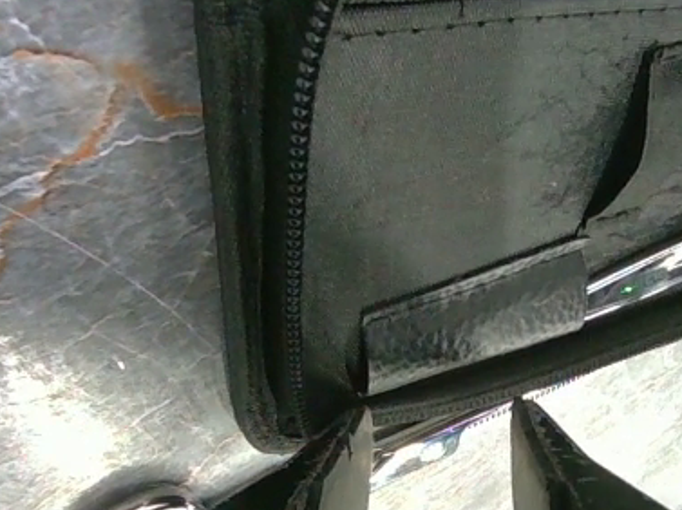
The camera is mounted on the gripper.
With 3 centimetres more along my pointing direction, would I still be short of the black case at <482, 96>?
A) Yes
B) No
B
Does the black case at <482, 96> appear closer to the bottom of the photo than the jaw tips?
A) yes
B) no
B
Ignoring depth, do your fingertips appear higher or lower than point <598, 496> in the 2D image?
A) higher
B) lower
A
